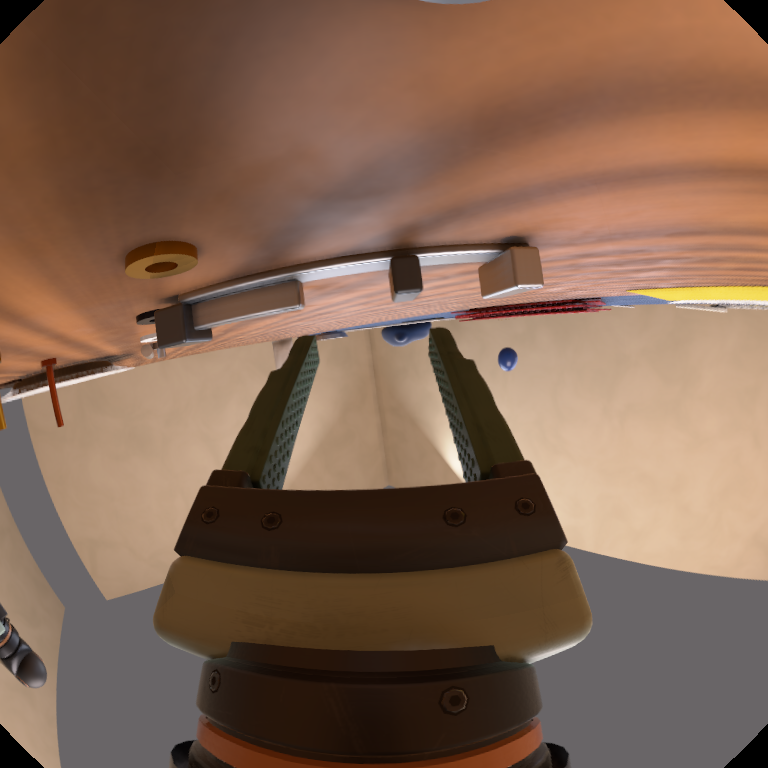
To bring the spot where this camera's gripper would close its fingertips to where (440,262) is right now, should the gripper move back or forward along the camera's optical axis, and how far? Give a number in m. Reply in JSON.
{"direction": "back", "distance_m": 0.030}

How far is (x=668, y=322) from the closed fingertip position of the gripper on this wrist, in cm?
216.7

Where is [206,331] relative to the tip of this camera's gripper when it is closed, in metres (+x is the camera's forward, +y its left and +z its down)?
(-0.023, 0.088, -0.006)

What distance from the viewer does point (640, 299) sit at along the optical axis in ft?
2.076

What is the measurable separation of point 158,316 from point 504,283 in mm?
164

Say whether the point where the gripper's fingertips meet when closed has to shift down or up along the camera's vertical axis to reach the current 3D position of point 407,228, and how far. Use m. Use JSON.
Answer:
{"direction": "up", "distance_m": 0.032}

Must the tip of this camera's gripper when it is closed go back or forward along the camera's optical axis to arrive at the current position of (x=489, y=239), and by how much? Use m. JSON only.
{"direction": "back", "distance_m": 0.050}

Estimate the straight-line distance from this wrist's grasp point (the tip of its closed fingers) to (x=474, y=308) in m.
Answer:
0.662

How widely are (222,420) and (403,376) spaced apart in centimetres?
186.8

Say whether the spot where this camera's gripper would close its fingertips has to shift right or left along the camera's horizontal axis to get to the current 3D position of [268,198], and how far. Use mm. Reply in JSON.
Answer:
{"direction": "left", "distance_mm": 20}

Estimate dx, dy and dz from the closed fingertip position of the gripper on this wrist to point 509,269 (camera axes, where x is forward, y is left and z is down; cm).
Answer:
(-5.2, -5.8, -2.6)

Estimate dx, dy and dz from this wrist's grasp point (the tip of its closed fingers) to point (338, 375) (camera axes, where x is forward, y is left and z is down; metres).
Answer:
(3.137, 0.484, -0.070)

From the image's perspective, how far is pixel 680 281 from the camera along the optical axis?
224 mm

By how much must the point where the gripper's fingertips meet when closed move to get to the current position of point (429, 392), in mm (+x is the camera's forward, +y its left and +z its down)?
(2868, -456, 106)

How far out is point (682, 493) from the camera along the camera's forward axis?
4.403ft

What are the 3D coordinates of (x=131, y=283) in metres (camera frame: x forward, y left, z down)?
(0.085, 0.096, -0.038)

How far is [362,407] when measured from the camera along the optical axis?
11.609 feet

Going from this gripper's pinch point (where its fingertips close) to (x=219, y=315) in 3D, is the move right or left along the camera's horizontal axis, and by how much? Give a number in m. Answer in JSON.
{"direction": "left", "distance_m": 0.073}

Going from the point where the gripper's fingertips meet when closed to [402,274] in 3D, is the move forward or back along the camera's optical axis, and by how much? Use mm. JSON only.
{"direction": "back", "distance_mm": 50}
